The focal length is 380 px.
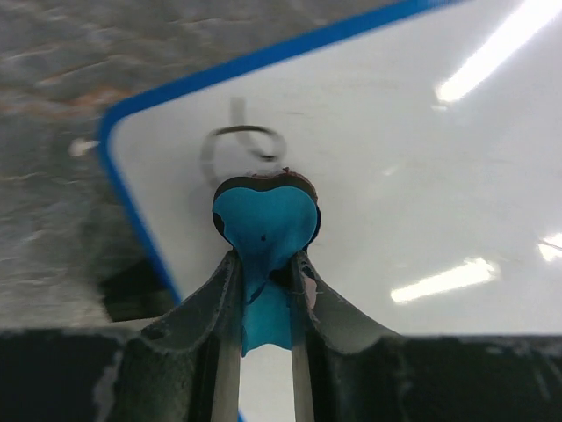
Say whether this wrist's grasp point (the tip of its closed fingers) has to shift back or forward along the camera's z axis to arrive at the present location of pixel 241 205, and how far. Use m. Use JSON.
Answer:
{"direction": "back", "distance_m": 0.021}

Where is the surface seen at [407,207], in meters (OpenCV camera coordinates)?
(0.049, -0.002, 0.148)

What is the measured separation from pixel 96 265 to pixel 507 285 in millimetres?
180

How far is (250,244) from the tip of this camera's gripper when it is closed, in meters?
0.019

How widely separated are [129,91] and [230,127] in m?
0.069

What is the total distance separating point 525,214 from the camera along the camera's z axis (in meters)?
0.146

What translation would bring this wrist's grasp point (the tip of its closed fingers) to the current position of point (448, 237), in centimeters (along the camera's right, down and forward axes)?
(7.3, -0.8, 0.3)

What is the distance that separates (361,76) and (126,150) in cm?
9.1

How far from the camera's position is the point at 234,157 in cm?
14.3

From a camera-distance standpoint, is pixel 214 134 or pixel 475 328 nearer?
pixel 214 134

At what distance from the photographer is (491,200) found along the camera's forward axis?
5.72 inches

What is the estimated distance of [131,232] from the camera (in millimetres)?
182

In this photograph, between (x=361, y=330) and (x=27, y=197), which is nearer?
(x=361, y=330)

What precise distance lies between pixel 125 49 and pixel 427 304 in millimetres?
178

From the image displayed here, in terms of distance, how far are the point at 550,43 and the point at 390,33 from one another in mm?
50

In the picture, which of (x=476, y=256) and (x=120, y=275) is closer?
(x=476, y=256)

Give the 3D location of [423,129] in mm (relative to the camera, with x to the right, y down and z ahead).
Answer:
(51, -29, 137)

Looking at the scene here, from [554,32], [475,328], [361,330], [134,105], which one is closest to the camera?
[361,330]

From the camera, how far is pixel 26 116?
0.150 meters

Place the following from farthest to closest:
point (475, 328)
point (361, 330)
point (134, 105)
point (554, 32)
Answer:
point (475, 328) > point (134, 105) > point (554, 32) > point (361, 330)

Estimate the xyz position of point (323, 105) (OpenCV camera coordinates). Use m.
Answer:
(0.015, -0.037, 0.134)

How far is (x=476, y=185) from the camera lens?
14.3 centimetres

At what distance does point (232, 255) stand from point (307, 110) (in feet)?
0.191

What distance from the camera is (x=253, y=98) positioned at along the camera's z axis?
0.439ft

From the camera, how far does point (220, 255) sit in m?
0.162

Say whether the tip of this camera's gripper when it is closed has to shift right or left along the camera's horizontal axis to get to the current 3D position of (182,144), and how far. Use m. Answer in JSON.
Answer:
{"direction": "left", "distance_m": 0.031}

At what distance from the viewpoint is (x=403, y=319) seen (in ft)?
0.556
